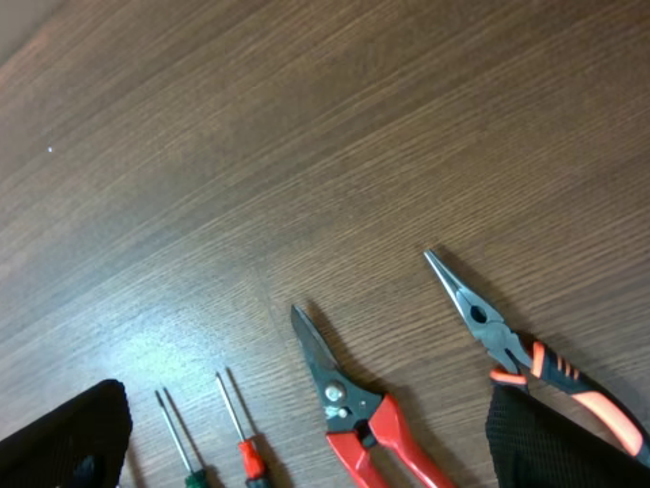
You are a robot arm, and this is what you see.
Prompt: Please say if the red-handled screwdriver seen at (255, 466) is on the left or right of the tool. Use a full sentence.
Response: Aligning the TCP with the red-handled screwdriver seen at (255, 466) requires a shift to the left.

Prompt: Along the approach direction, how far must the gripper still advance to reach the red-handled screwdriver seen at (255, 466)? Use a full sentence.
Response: Measured along the approach axis, the fingertips are short of the red-handled screwdriver seen at (255, 466) by 12.8 cm.

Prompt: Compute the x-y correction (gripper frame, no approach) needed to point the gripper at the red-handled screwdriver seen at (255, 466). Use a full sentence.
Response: The sideways and vertical offset from the gripper's axis to the red-handled screwdriver seen at (255, 466) is 3.5 cm left and 18.3 cm down.

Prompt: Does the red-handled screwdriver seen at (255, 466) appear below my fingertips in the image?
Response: Yes.

